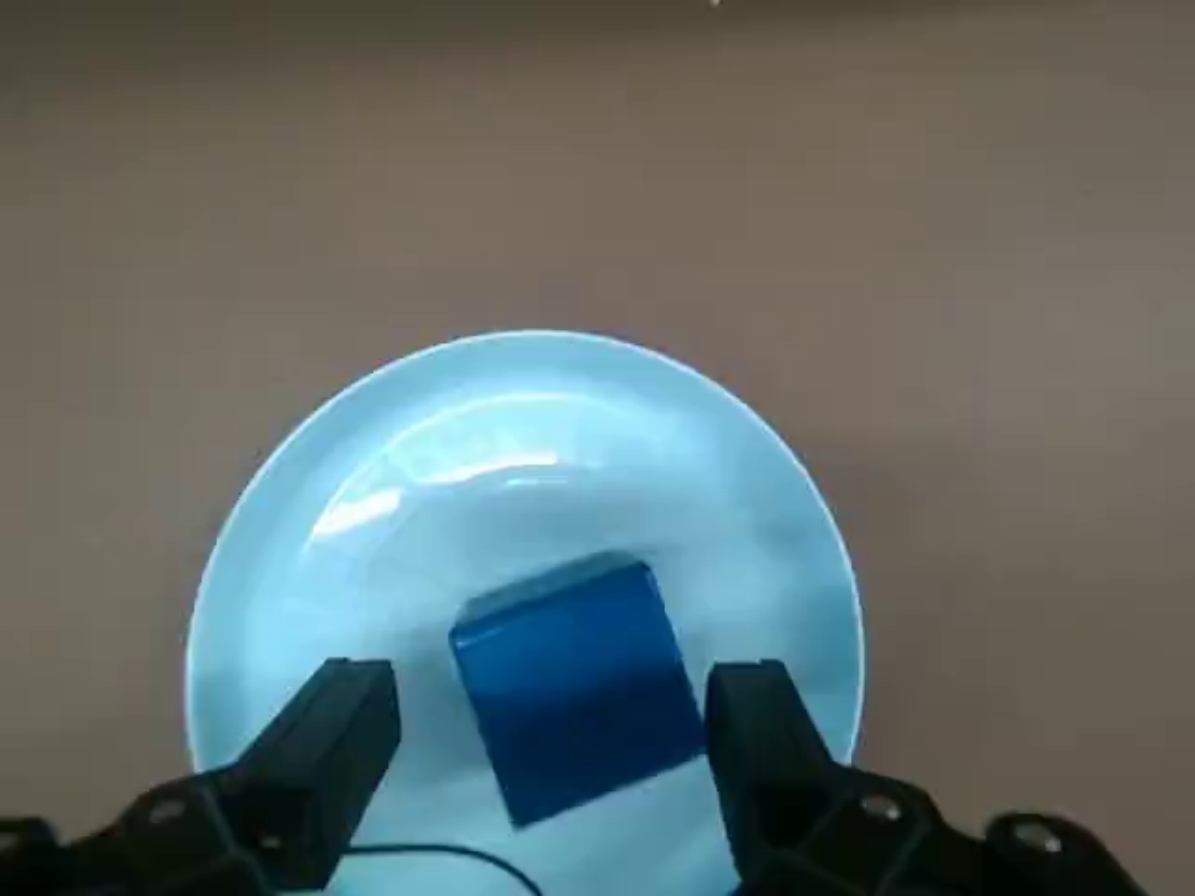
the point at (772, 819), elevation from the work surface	11.9cm.
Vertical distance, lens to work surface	21.7cm.
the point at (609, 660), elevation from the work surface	4.2cm.
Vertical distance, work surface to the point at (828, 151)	0.0cm.
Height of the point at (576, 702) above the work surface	4.2cm.
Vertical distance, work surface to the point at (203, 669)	1.6cm.
